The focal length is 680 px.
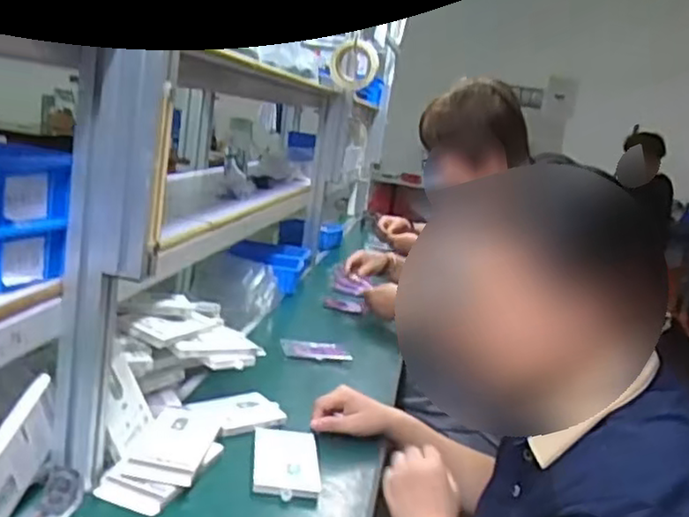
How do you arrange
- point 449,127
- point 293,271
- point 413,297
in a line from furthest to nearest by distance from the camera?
1. point 293,271
2. point 449,127
3. point 413,297

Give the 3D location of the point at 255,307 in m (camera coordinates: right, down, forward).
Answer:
(-0.179, 0.098, 1.356)

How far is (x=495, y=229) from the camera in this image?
0.79 m

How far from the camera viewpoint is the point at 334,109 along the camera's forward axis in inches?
70.55

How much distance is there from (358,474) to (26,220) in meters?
0.49

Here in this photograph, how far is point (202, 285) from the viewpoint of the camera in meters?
1.32

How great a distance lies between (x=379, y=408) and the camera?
928 millimetres

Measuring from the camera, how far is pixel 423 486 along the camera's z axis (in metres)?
0.77

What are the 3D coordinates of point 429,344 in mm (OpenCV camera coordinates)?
(109, 110, 873)

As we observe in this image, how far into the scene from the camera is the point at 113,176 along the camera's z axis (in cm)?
63.8

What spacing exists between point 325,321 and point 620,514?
0.97 meters

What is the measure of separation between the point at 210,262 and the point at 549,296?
2.520 feet

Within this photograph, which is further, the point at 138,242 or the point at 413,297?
the point at 413,297

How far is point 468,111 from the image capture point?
4.421 ft

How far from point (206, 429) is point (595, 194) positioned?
20.97 inches

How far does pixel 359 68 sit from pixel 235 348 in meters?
1.00

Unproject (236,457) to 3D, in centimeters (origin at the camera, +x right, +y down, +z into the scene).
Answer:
(-13.0, 24.1, 81.5)

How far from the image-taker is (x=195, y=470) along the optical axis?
747 millimetres

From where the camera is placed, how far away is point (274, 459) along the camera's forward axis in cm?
82.7

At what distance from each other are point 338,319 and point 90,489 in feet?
2.75

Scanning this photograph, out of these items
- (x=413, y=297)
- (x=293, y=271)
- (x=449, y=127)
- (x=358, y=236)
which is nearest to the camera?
(x=413, y=297)

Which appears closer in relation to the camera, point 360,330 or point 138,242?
point 138,242

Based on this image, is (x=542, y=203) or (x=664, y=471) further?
(x=542, y=203)
